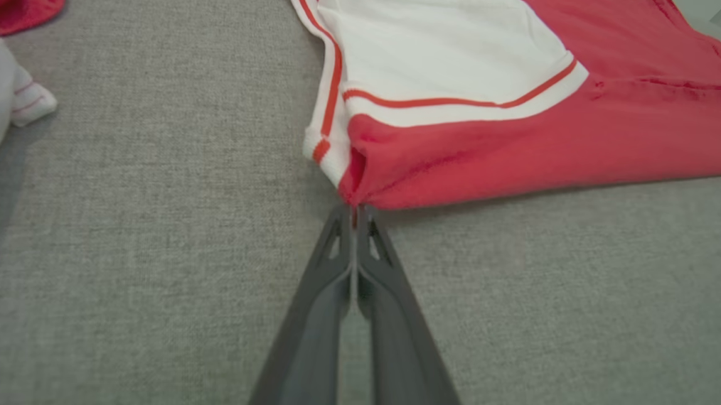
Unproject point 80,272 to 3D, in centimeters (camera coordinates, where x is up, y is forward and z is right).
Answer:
(-2.1, 9.7, -8.3)

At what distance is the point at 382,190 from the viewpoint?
122 millimetres

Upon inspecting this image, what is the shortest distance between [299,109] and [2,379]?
5.08 inches

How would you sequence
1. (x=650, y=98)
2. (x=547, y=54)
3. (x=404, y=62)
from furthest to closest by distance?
(x=650, y=98) → (x=547, y=54) → (x=404, y=62)

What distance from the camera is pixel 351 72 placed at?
0.145 metres

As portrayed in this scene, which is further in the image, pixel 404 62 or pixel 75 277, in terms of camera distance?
pixel 404 62

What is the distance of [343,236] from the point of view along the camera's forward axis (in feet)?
0.298

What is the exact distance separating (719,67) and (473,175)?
313 millimetres

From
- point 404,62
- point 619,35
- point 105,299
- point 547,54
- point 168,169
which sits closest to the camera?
point 105,299

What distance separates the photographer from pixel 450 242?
0.137 meters

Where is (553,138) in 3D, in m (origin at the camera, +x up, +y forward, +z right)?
(0.032, 0.174, 0.095)

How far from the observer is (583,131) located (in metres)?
0.185

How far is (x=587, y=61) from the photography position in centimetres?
22.9

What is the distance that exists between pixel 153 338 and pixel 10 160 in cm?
7.9

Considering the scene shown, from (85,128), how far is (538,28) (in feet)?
0.733

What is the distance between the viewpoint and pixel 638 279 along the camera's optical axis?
0.507ft

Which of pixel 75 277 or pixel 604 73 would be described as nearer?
pixel 75 277

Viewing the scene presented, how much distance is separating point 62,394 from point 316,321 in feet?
0.250

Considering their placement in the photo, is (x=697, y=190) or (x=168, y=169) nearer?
(x=168, y=169)

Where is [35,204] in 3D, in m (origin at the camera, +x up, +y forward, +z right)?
(-0.001, 0.102, -0.103)

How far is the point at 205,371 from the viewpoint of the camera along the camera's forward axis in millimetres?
96

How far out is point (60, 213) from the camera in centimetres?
10.3

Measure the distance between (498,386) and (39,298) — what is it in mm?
144
